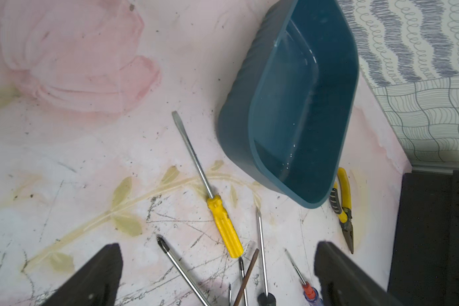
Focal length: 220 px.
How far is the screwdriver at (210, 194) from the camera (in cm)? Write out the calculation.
True size ~ 16.0 cm
Edges: (173, 111), (238, 257)
Size in pixels = sqrt((238 - 173)**2 + (257 - 111)**2) = 160 px
Distance from the camera = focal length * true size / size in pixels = 220 * 16.0 / 160 = 22.0 cm
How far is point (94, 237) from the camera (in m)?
0.177
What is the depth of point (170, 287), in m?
0.213
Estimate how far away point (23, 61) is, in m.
0.154
